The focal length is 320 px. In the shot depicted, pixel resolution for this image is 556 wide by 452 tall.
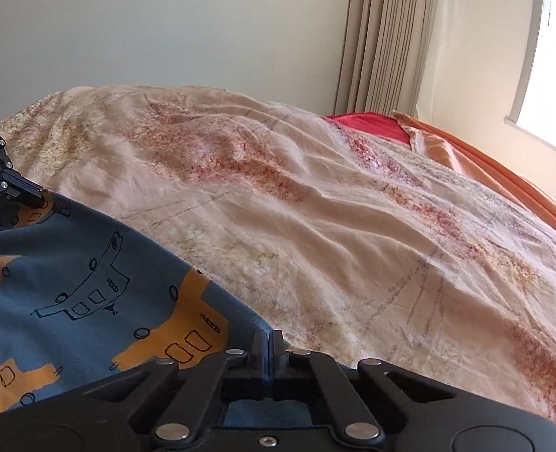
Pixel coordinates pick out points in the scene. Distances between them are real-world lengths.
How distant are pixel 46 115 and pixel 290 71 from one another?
6.113 ft

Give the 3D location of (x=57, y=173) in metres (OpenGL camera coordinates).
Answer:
(-0.251, 0.067, -0.306)

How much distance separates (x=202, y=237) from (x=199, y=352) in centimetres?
12.3

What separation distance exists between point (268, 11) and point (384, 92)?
3.329ft

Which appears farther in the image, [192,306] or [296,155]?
[296,155]

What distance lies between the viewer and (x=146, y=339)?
156mm

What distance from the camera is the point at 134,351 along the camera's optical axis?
15.0cm

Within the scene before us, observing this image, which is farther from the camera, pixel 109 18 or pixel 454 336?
pixel 109 18

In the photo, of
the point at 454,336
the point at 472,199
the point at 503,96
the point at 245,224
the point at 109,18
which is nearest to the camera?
the point at 454,336

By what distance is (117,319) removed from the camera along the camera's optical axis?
16.5 cm

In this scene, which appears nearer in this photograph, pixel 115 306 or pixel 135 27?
pixel 115 306

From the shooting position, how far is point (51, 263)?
0.620 ft

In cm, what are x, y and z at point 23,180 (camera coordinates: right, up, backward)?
(-23.8, 5.0, -23.3)

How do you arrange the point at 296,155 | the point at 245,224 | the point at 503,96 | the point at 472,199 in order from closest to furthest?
the point at 245,224 → the point at 296,155 → the point at 472,199 → the point at 503,96

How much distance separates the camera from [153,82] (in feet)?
4.612

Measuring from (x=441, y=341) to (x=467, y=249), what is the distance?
147mm

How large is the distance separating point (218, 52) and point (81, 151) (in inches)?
58.82

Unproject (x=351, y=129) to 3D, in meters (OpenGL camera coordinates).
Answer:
(0.136, 0.181, -0.576)

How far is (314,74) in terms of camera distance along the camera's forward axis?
86.05 inches

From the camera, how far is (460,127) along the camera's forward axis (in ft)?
6.414

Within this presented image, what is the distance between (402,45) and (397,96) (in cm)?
38.8

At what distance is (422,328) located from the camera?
20.1 centimetres

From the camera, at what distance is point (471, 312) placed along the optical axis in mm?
207
